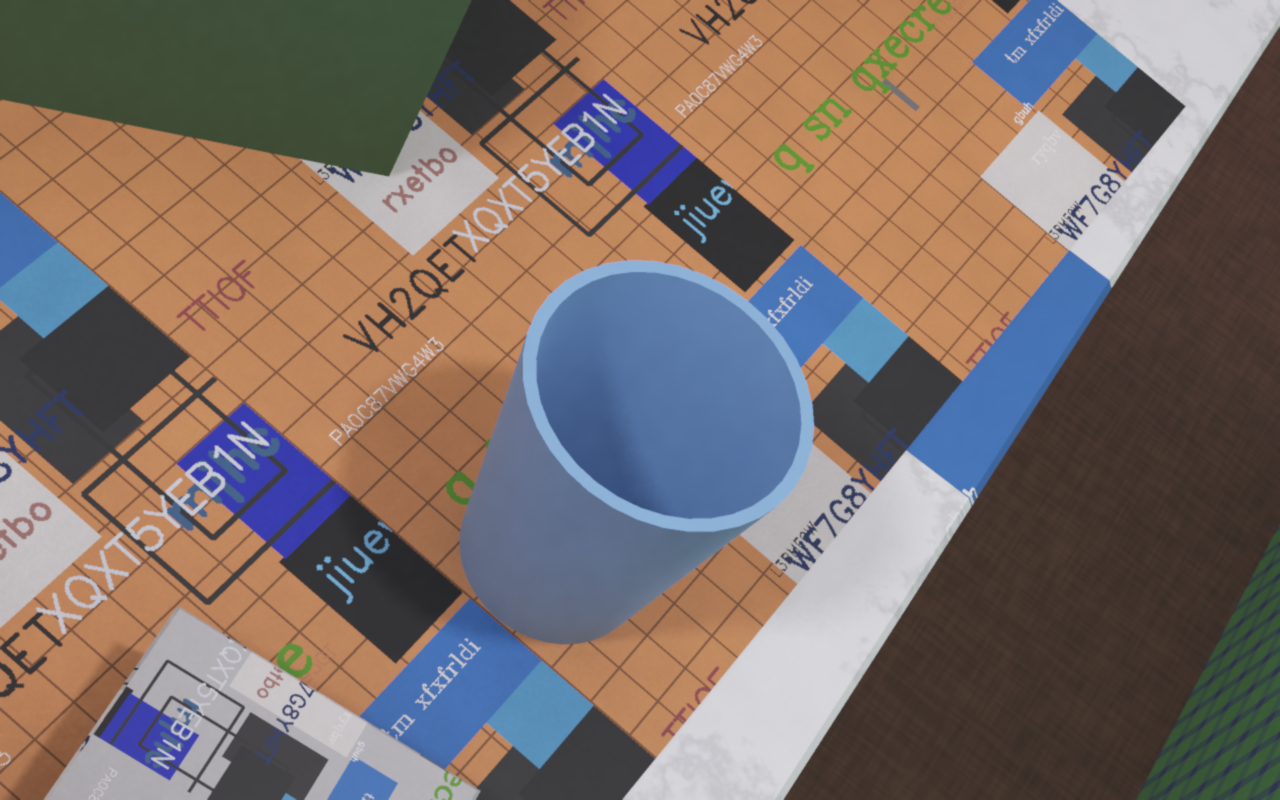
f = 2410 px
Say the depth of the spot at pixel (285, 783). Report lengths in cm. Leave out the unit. 49.8
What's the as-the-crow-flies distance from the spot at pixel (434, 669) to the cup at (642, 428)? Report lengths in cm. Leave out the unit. 7.5
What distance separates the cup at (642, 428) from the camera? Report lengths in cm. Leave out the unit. 57.1
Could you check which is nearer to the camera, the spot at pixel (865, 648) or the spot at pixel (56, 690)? spot at pixel (56, 690)
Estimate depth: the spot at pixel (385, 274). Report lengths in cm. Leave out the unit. 60.5
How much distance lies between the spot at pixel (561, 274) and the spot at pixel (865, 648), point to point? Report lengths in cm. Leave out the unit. 12.4
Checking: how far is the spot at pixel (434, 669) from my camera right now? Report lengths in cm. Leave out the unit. 55.5
